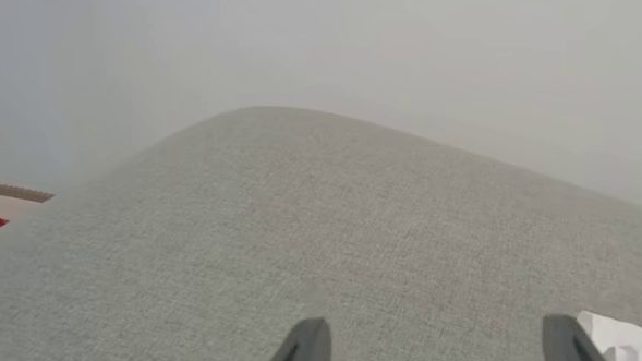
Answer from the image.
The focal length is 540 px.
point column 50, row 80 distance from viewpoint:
0.808 m
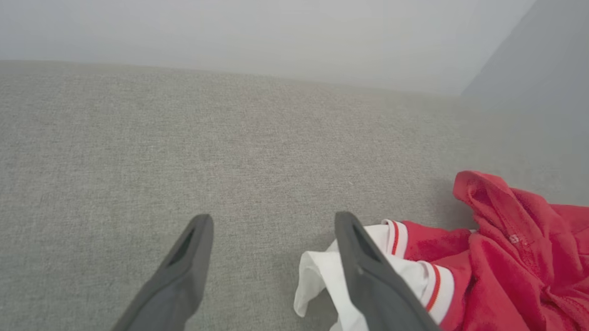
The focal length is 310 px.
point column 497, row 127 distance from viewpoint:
0.443 m
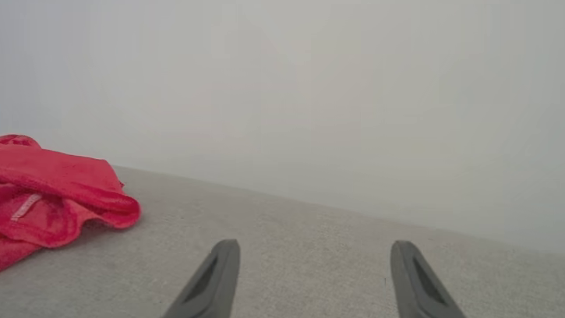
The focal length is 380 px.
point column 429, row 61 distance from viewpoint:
0.466 m
